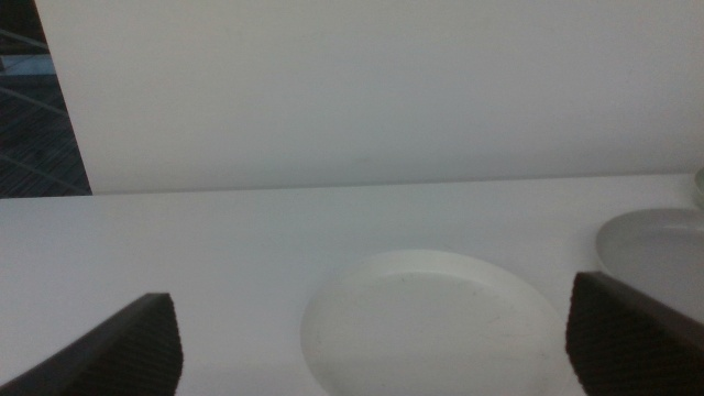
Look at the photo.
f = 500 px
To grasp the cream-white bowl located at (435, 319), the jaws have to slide right.
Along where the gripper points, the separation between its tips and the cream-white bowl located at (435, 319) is 21.5 cm.
